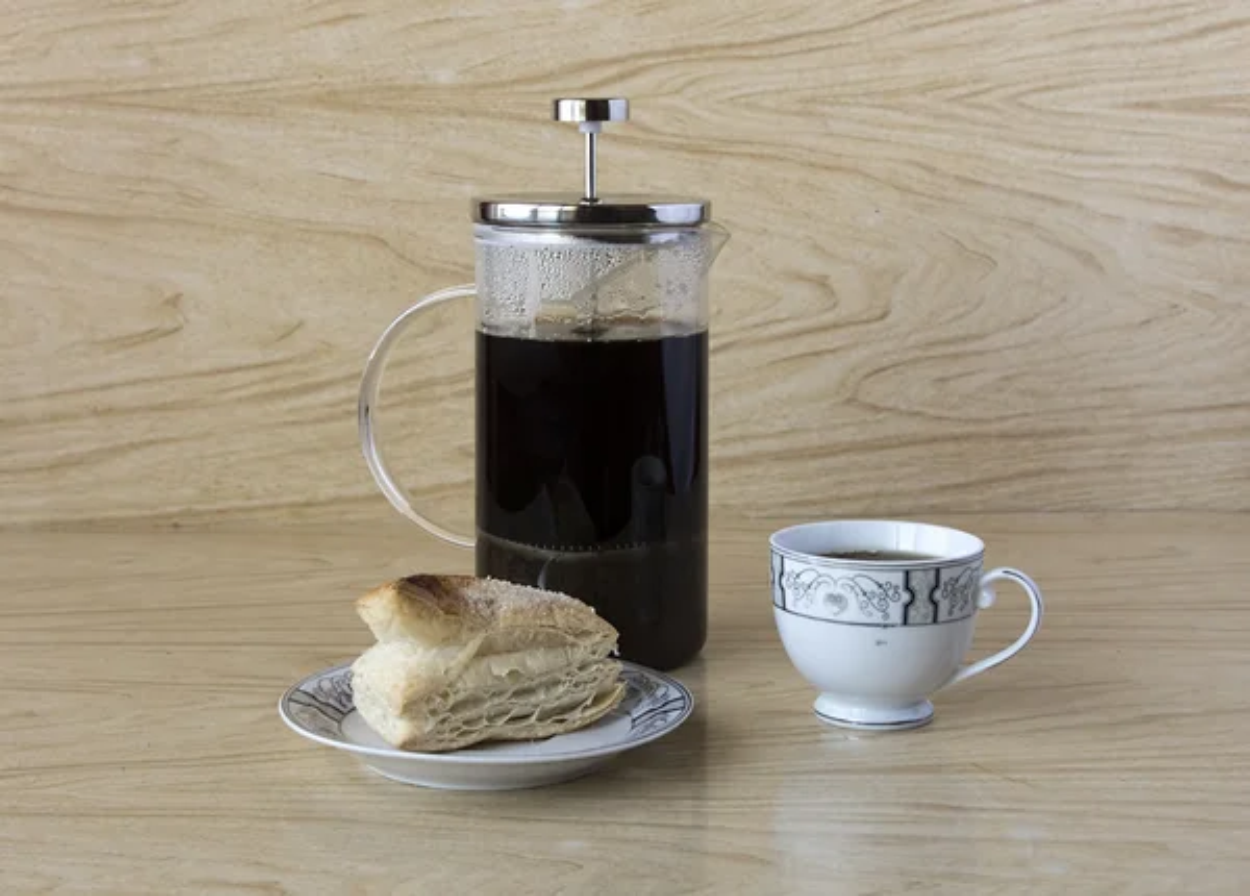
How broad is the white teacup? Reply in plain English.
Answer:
Best guess: 10.3 cm.
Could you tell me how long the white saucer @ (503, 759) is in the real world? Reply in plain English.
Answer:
Around 14.7 cm long.
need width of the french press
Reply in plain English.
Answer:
Something like 14.2 cm.
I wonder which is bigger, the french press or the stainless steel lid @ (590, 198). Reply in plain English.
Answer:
The french press, at its longest.
